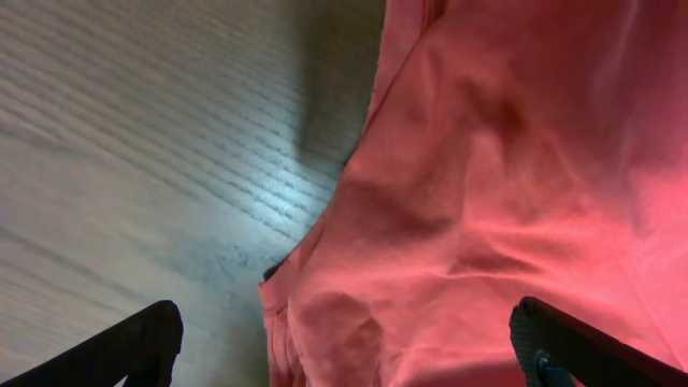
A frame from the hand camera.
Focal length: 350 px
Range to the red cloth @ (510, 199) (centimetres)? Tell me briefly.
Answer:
The camera is 14 centimeters from the red cloth.
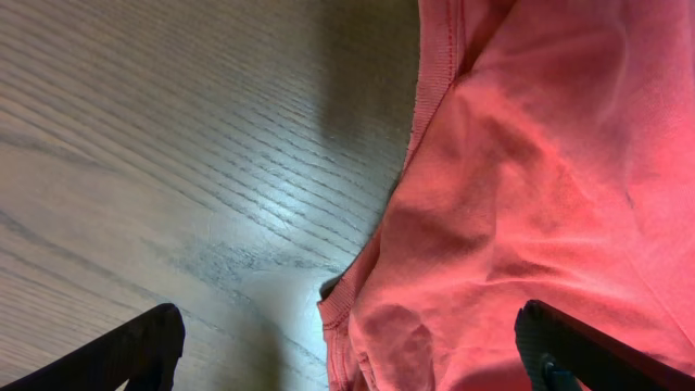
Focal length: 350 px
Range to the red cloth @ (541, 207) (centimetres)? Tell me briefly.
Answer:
The camera is 17 centimeters from the red cloth.
